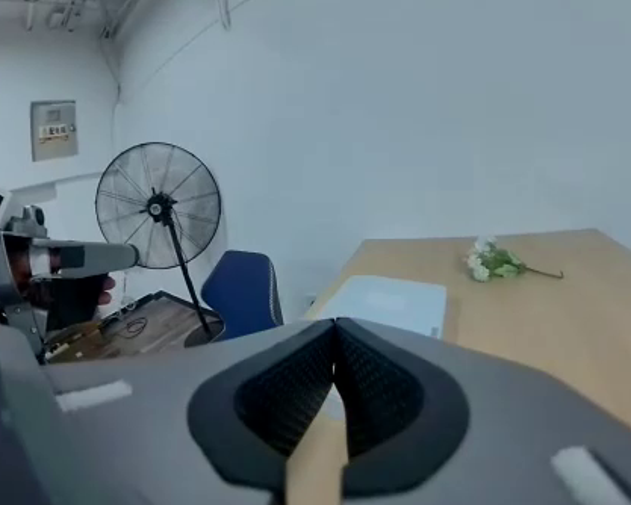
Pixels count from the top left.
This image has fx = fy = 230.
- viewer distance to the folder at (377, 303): 21.0 inches
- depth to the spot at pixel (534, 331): 15.4 inches
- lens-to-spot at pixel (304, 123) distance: 41.5 inches
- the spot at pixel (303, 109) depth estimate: 40.5 inches
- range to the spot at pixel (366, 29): 28.9 inches
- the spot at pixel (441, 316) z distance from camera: 18.2 inches
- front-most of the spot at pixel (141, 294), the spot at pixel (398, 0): The spot at pixel (398, 0)
